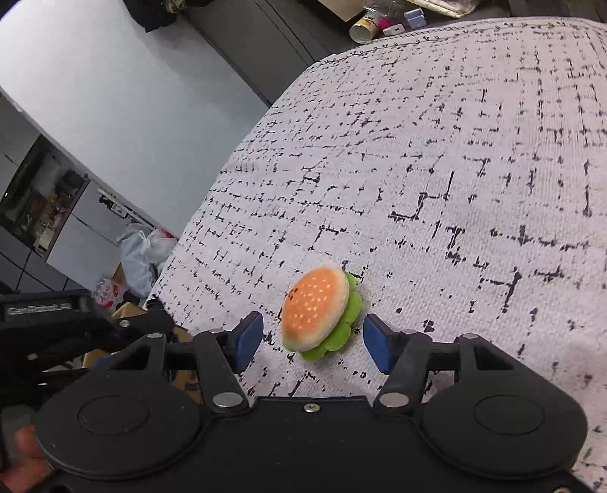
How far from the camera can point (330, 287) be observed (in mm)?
152

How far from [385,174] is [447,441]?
0.213 m

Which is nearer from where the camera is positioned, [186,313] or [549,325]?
[549,325]

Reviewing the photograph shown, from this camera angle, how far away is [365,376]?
0.149 metres

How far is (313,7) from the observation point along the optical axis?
512 millimetres

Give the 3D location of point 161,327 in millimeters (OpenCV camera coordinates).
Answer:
(-97, 49, 160)

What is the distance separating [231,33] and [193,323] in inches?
55.25

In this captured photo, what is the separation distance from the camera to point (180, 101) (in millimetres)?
1148

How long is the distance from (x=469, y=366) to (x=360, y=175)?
0.204 meters

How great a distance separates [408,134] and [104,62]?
4.617ft

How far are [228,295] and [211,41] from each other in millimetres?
1518

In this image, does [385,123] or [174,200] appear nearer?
[385,123]

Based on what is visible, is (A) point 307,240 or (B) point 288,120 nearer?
(A) point 307,240

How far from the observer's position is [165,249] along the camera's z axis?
1267 millimetres

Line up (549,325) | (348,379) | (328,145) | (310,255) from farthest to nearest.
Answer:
(328,145) → (310,255) → (348,379) → (549,325)

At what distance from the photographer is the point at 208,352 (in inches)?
3.12

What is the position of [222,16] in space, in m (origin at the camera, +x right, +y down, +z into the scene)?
(-0.422, -1.119, 0.954)

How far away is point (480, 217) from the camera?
0.496 ft

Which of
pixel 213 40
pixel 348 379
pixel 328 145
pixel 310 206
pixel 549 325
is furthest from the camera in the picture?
pixel 213 40

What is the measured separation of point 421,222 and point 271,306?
0.450 feet

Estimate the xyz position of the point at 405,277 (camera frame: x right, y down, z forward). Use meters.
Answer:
(0.058, 0.016, 0.168)

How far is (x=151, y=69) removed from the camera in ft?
3.268

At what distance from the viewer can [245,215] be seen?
1.149ft
